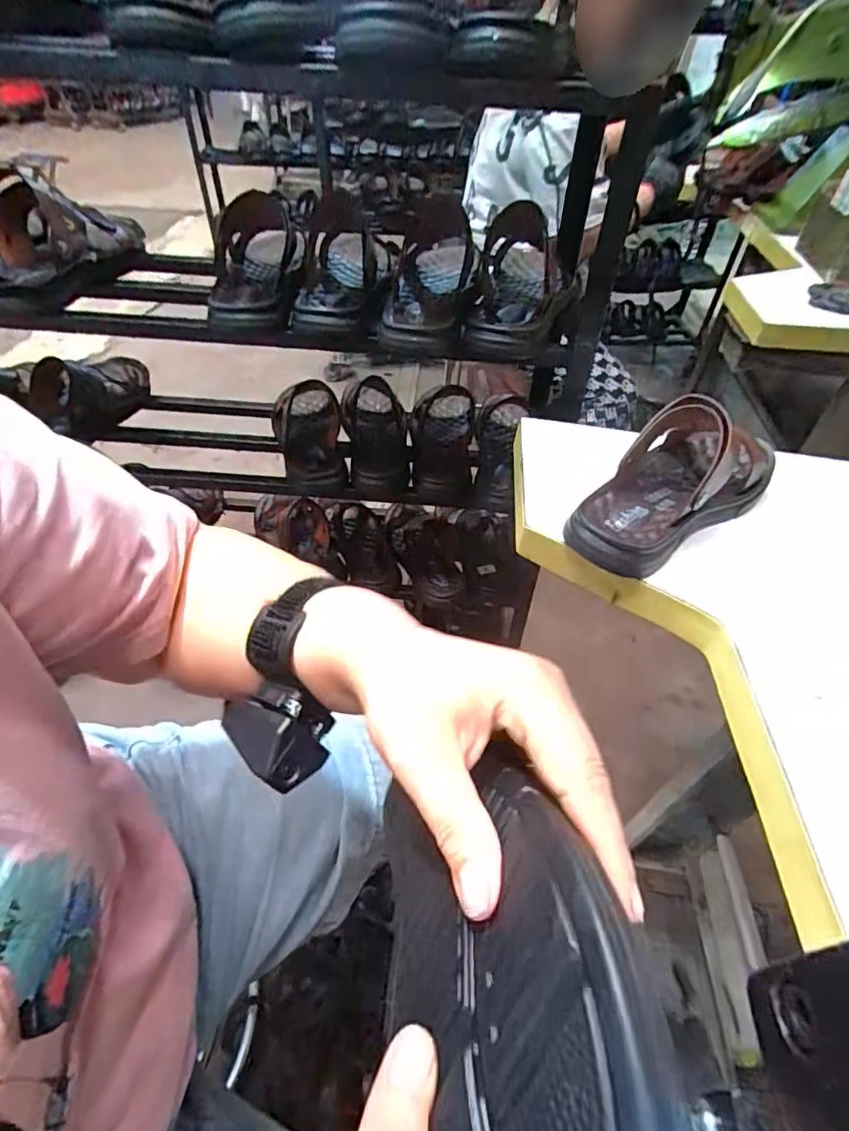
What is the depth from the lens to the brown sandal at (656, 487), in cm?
48.1
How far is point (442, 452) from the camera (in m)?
0.778
